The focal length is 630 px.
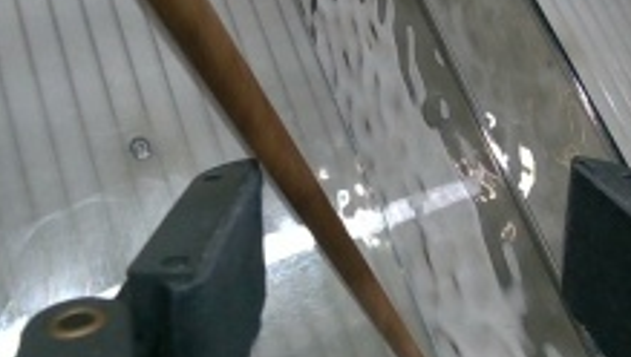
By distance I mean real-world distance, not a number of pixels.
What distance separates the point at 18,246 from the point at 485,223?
0.136 m

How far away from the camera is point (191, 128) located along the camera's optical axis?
0.219 metres

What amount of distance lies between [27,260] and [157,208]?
0.040m

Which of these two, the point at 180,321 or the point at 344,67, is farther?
the point at 344,67

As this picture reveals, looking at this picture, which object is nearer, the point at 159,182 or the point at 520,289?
the point at 520,289

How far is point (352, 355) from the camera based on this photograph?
0.206 metres

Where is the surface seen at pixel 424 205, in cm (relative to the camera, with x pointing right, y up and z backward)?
(3.5, -0.9, -19.6)

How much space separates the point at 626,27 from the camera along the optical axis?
11.75 inches

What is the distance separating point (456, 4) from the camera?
0.706ft

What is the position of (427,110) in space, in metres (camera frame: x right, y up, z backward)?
(0.034, 0.020, -0.183)

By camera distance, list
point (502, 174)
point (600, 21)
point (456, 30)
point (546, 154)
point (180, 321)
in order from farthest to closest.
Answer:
point (600, 21) > point (456, 30) > point (546, 154) > point (502, 174) > point (180, 321)

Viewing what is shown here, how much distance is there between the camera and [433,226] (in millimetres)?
194

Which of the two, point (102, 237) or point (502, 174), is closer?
point (502, 174)

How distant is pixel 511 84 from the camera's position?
0.201 meters

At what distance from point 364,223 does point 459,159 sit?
0.188 feet

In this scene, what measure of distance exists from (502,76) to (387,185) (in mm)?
54

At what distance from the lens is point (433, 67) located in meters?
0.175

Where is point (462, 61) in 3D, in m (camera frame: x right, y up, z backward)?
(0.053, 0.042, -0.220)

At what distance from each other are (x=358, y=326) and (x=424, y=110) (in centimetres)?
7.6

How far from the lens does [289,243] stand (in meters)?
0.213

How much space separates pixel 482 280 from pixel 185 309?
125mm

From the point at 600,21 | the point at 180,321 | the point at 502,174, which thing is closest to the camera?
the point at 180,321

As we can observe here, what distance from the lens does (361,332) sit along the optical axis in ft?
0.686
